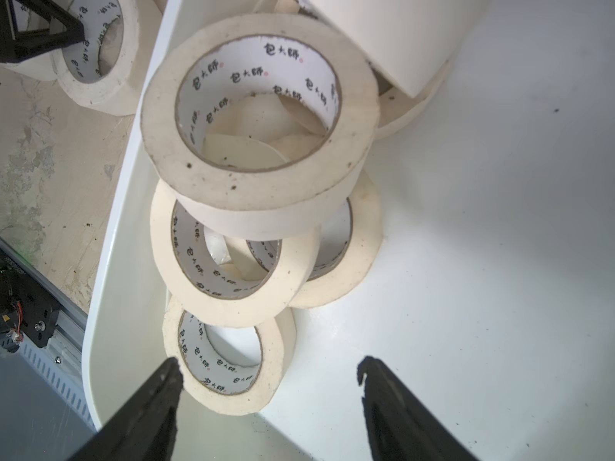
Input: Would the claim 'the art tape roll at column 109, row 93 sits to the left of the topmost roll at column 255, row 53 from the camera's view' be a mistake?
Output: no
Input: If this scene were split into depth-ordered layers for compositing, would the layer for the topmost roll at column 255, row 53 sit below the layer for the art tape roll at column 109, row 93?
Output: no
Input: From the camera's perspective, should a hand pushing the art tape roll at column 109, row 93 sideways toward the gripper start on its left or right side?
Output: left
Input: When painting this scene from back to front, would the topmost roll at column 255, row 53 be painted before the art tape roll at column 109, row 93?
Output: no
